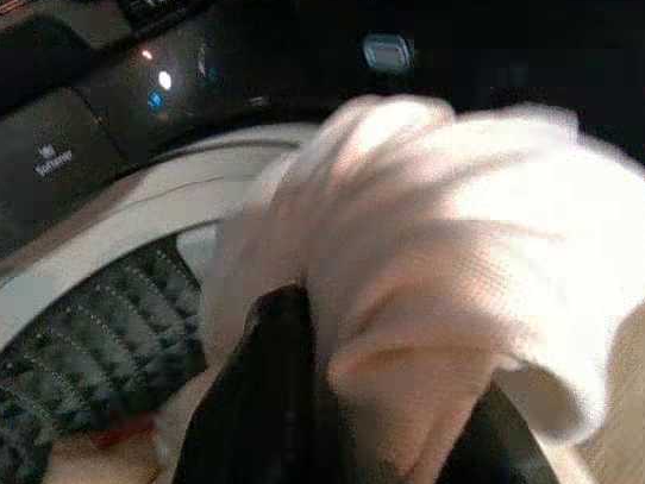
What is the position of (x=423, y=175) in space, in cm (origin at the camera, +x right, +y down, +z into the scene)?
(1.8, -1.2, 8.6)

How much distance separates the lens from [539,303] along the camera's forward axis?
0.060 meters

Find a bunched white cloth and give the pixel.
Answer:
(455, 245)

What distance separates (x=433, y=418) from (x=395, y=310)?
0.014m

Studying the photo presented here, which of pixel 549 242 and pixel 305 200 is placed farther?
pixel 305 200

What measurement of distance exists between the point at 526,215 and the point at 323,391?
0.135 feet

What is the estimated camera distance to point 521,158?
8.6 cm

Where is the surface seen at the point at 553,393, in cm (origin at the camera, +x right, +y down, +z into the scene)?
(3.0, 2.0, 6.4)

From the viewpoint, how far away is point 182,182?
1.284 ft

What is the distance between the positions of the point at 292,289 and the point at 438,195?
30mm

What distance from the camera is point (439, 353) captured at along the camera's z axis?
5.7cm

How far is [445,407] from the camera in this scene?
5.5 centimetres

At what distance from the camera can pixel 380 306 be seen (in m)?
0.065

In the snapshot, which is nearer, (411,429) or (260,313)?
(411,429)

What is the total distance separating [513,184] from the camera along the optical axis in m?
0.080

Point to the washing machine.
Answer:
(73, 352)

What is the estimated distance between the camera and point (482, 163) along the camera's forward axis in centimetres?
8.6

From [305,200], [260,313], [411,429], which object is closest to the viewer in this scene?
[411,429]
